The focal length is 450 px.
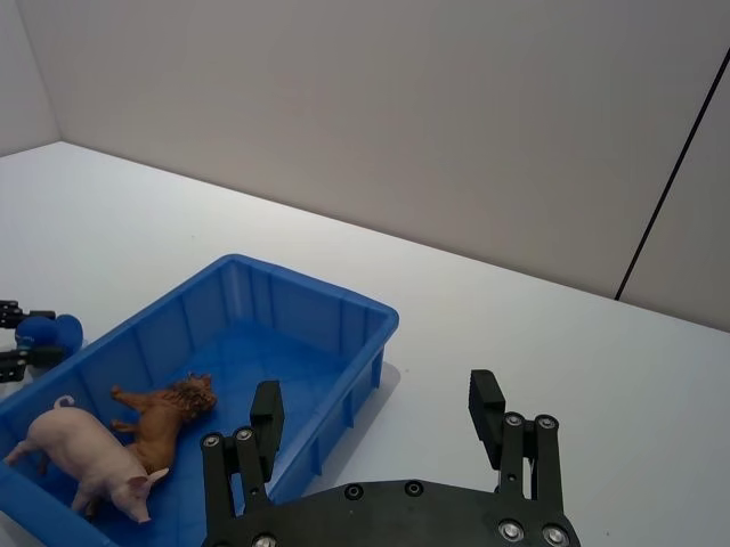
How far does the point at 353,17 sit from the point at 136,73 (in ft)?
1.230

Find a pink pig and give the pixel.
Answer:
(83, 454)

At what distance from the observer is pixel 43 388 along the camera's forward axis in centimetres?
28.4

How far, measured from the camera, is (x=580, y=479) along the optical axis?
325 mm

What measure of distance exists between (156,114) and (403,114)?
0.411 metres

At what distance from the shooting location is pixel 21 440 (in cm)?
27.6

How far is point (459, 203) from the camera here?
0.540 m

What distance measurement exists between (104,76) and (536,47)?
64.7 cm

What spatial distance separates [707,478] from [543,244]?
266 mm

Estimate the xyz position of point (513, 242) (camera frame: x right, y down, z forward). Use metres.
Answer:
(0.179, -0.038, 0.531)

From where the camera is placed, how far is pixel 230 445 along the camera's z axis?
145mm

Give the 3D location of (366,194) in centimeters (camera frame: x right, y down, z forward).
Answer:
(0.5, -10.5, 59.2)

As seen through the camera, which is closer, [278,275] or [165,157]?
[278,275]

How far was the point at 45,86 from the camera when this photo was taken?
775mm

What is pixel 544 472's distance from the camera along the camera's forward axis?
0.130 metres

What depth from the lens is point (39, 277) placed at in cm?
49.3

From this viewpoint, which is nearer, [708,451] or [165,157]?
[708,451]
